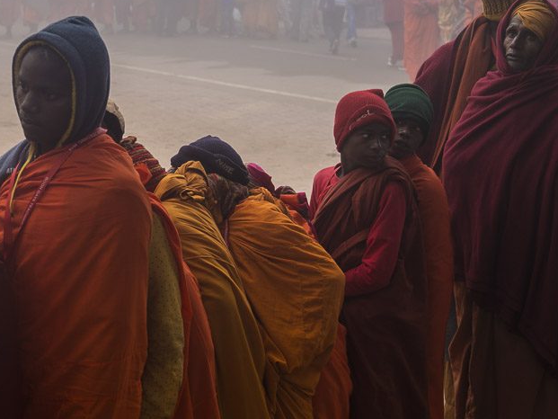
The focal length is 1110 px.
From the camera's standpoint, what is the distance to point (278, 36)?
2496 cm

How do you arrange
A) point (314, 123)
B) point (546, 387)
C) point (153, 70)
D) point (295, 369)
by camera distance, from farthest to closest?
point (153, 70) > point (314, 123) > point (546, 387) > point (295, 369)

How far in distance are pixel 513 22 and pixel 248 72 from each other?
14242 millimetres

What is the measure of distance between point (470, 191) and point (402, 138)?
34 centimetres

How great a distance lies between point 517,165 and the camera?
4096 millimetres

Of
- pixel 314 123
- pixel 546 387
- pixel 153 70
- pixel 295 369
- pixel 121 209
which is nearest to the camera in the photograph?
pixel 121 209

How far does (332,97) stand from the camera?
15.5m

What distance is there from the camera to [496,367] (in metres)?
4.17

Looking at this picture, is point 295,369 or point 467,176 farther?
point 467,176

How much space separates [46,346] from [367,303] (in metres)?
1.36

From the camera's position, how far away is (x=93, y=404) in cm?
268

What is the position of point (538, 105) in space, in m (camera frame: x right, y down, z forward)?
(0.95, -0.38, 4.09)

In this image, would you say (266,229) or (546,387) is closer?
(266,229)

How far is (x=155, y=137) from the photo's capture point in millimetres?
12450

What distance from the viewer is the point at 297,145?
12060mm

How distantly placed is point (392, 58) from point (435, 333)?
16.3 metres

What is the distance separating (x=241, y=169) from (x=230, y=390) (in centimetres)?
75

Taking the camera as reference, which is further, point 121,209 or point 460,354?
point 460,354

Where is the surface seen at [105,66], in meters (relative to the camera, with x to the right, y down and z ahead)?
(-0.45, -0.37, 2.85)

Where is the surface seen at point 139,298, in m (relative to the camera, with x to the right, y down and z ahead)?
(-0.34, 0.22, 2.72)

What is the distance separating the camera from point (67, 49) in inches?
107

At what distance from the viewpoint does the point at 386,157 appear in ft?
12.9

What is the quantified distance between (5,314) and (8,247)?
0.68 feet
